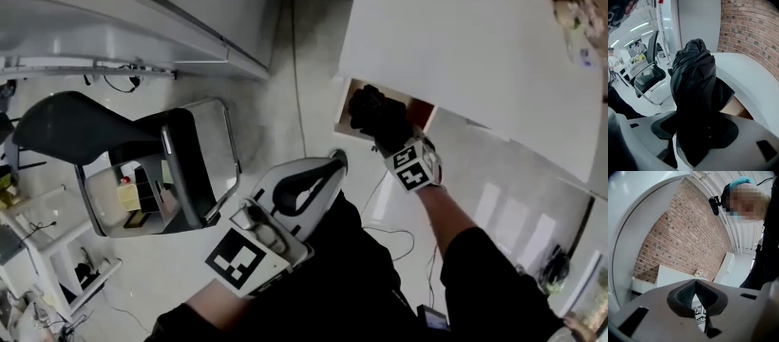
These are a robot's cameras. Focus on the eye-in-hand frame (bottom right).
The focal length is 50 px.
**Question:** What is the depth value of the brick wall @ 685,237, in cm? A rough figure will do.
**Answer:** 80

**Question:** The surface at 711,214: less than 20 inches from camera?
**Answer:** no

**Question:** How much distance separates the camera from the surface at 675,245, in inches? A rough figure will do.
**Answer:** 30

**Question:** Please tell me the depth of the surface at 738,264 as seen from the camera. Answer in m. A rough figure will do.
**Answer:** 2.15

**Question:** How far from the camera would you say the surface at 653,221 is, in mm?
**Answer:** 396

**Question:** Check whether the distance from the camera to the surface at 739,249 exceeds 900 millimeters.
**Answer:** yes

